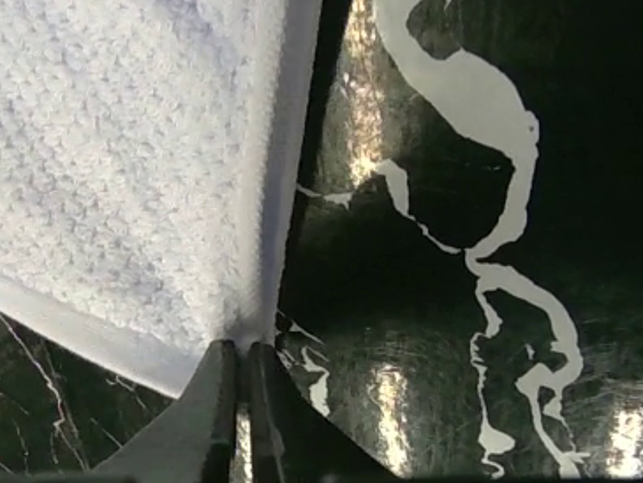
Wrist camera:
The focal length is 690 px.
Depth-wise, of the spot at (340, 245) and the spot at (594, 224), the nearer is the spot at (594, 224).
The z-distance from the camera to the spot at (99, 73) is 13.0 cm.
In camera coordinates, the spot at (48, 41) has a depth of 13.1 cm.
